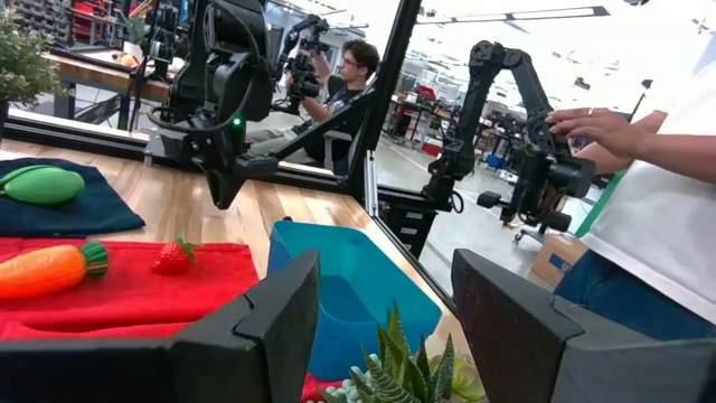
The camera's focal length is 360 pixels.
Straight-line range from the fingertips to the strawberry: 35.1cm.
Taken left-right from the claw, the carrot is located 27.4cm to the left.
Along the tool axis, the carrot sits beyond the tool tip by 16.9cm.
